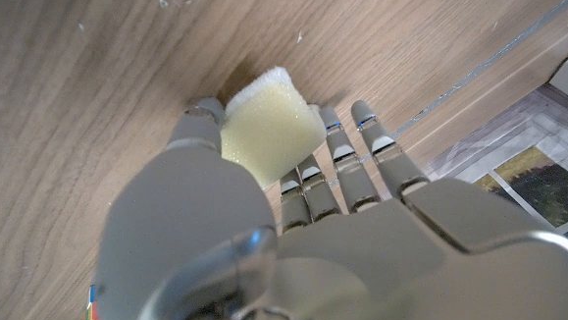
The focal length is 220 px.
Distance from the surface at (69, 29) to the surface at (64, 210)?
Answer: 12.8 centimetres
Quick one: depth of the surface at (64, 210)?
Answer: 15.9 centimetres
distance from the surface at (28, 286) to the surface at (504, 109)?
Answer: 75.2 centimetres
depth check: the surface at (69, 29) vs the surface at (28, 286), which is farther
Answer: The surface at (28, 286)
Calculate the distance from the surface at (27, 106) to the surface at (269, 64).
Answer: 12.0 centimetres
